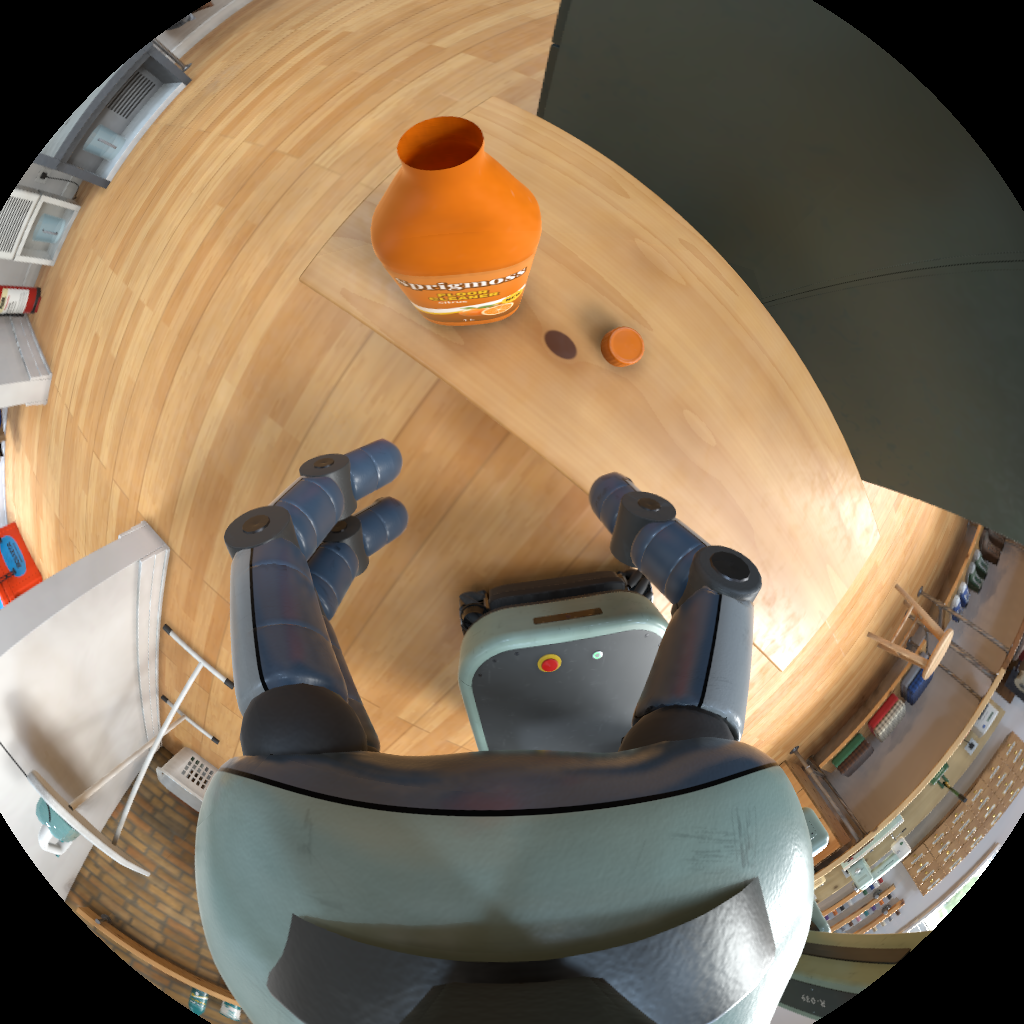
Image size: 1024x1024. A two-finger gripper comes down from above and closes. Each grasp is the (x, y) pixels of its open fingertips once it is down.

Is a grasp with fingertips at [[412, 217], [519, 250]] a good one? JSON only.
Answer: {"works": false, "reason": "finger_hits_object"}

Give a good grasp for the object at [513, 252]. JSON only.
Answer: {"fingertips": [[448, 158], [551, 189]]}

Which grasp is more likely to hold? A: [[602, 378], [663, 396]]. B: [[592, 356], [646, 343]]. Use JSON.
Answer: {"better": "B", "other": "misses"}

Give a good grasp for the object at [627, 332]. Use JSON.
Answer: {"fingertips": [[606, 322], [630, 374]]}

